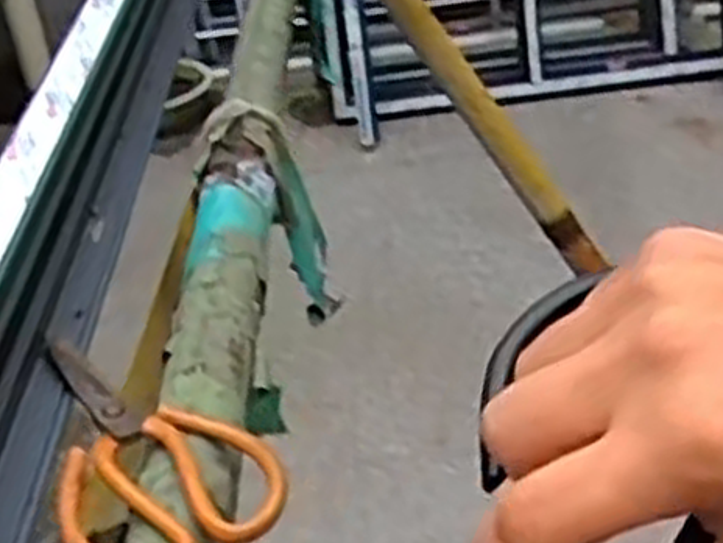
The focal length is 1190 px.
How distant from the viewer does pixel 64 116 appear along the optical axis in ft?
2.501

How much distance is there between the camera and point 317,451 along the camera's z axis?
2185 millimetres

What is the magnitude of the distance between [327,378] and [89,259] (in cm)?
159.4

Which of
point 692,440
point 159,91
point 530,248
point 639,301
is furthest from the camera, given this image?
point 530,248

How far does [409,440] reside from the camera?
7.339 feet

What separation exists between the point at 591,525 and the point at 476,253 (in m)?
2.462

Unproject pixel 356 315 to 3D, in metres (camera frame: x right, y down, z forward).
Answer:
(-0.012, 0.093, 2.502)

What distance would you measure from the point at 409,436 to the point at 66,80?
4.982ft

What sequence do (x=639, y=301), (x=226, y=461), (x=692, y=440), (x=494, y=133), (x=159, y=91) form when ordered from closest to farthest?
(x=692, y=440) < (x=639, y=301) < (x=226, y=461) < (x=159, y=91) < (x=494, y=133)

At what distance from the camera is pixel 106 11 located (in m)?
0.936

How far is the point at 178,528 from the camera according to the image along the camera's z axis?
1.738 ft

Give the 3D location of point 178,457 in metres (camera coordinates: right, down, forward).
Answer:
(-0.087, 0.089, 0.567)

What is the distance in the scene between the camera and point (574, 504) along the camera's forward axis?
285mm

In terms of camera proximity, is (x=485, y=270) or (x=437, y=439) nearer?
(x=437, y=439)

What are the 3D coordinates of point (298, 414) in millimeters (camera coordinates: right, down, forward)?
(-119, 269, 2249)

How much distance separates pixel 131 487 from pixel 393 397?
1.793 m

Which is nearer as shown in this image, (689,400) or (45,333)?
(689,400)

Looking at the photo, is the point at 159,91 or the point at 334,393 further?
the point at 334,393

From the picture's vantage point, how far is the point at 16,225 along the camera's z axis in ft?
2.127

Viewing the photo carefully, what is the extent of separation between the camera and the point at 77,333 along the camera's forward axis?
691 mm

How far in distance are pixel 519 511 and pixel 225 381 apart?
361 millimetres

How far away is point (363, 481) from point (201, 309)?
147.7 cm

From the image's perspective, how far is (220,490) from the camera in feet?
1.871
